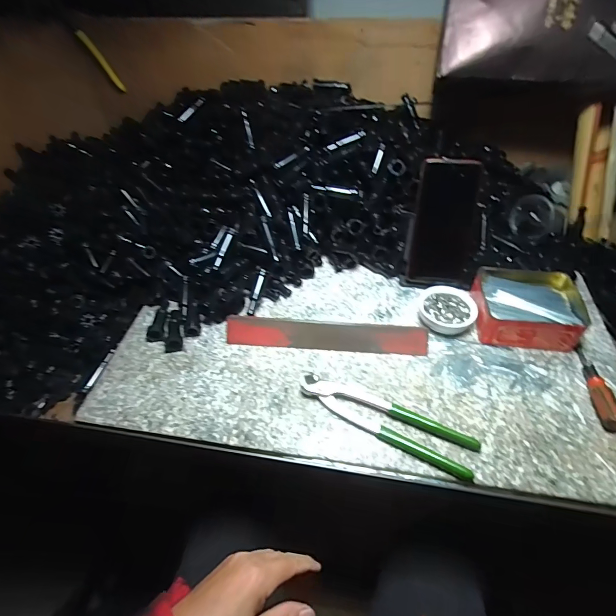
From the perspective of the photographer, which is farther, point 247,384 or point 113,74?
point 113,74

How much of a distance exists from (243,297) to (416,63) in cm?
48.3

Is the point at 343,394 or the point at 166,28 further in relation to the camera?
the point at 166,28

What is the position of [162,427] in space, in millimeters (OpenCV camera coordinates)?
(-164, 135, 439)

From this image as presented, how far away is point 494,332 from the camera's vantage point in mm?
494

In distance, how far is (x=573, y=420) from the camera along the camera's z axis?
1.427 feet

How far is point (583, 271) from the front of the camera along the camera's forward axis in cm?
60.9

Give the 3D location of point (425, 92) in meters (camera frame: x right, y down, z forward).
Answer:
(0.202, -0.372, 0.670)

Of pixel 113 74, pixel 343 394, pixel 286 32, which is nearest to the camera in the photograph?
pixel 343 394

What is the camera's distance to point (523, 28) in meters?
0.520

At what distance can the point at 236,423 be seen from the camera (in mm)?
440

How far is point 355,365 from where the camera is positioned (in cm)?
49.3

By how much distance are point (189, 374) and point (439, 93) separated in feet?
2.067

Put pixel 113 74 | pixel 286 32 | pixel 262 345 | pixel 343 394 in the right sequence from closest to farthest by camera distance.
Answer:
1. pixel 343 394
2. pixel 262 345
3. pixel 286 32
4. pixel 113 74

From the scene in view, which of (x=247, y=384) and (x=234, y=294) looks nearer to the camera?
(x=247, y=384)

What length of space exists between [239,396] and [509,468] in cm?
30.2

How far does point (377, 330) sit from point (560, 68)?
0.431 m

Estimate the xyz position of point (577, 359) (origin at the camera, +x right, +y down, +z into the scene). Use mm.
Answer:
(339, 65, 489)

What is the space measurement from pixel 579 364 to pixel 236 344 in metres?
0.435

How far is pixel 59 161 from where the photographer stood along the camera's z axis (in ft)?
2.131

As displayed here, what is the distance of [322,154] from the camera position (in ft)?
2.015

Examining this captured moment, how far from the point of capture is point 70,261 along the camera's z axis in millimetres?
556

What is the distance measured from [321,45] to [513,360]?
1.919 ft
